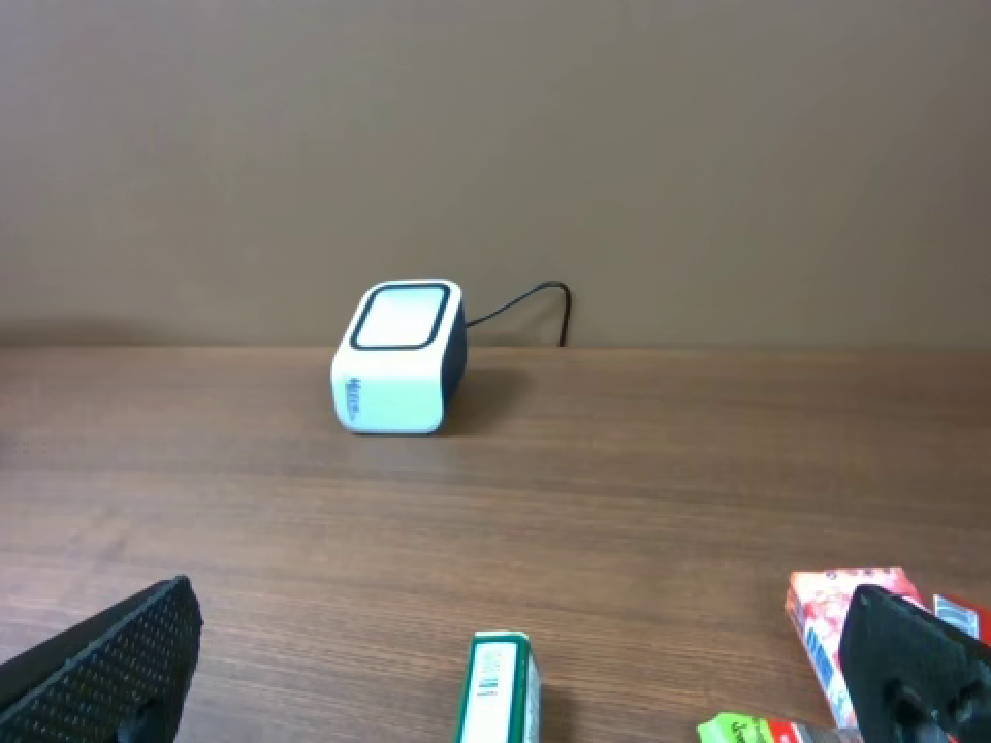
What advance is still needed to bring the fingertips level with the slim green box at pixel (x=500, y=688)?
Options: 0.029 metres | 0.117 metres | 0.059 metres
0.117 metres
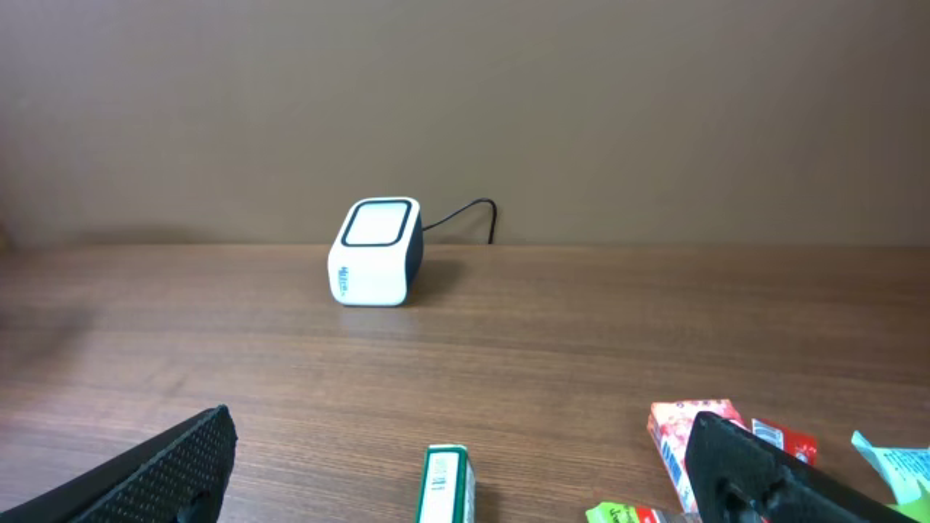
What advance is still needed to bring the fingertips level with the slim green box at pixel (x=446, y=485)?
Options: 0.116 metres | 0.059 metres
0.116 metres
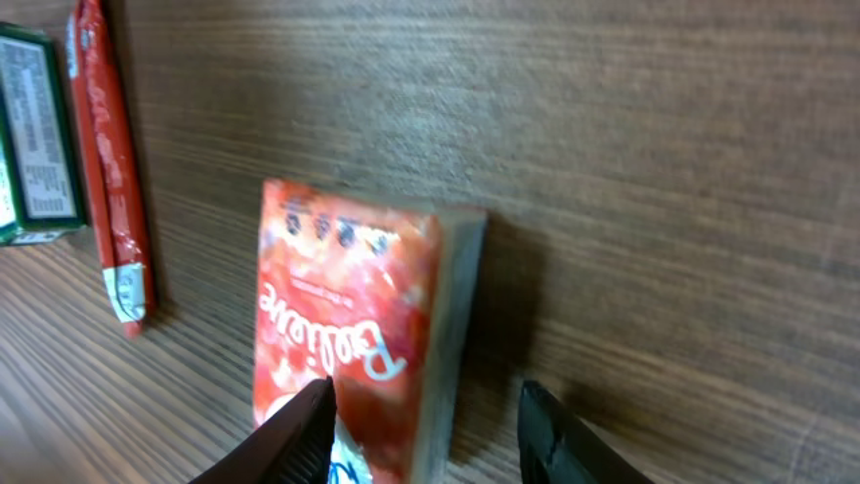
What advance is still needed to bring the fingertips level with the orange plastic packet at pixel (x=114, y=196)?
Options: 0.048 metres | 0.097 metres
0.097 metres
